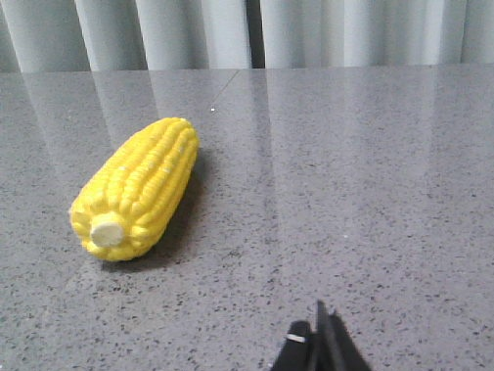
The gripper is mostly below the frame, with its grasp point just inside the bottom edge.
Q: 0.3m forward along the gripper axis — would that still leave it short of the corn?
A: No
Q: Please say whether the corn lies to the right of the robot's hand.
A: No
